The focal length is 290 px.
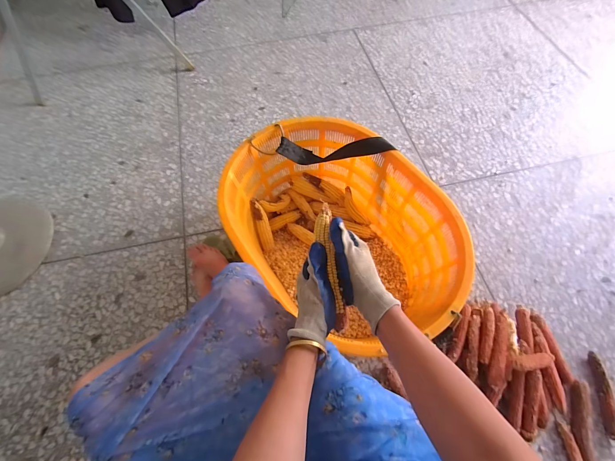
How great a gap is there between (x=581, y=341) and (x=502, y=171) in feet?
2.074

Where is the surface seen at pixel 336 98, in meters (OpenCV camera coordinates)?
(0.132, -0.609, 1.351)

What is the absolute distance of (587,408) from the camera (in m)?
0.762

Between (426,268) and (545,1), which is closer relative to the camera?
(426,268)

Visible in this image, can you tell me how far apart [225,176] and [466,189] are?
34.97 inches

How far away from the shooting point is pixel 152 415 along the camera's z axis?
1.342ft

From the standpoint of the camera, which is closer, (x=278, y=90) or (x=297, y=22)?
(x=278, y=90)

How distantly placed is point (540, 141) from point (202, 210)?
1.392 m

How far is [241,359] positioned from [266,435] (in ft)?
0.394

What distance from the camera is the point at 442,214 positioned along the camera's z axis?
0.705 meters

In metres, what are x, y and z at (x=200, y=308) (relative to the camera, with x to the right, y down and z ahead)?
(-0.166, 0.122, 0.454)

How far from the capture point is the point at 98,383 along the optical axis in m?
0.442

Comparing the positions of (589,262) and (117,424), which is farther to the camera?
(589,262)

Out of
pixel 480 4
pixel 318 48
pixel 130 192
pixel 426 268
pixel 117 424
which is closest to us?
pixel 117 424

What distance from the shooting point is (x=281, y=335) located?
43.2cm

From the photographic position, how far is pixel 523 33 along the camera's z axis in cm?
161.4

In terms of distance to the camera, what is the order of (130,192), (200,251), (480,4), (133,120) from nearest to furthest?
(200,251) < (130,192) < (133,120) < (480,4)

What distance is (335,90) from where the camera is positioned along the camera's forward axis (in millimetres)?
1377

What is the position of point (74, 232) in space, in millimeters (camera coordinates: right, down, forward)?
(-840, 7, 1055)

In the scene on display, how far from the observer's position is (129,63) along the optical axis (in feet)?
4.907

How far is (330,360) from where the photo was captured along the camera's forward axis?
0.433 meters

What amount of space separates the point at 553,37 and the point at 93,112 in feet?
7.844

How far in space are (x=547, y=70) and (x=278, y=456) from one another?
77.02 inches
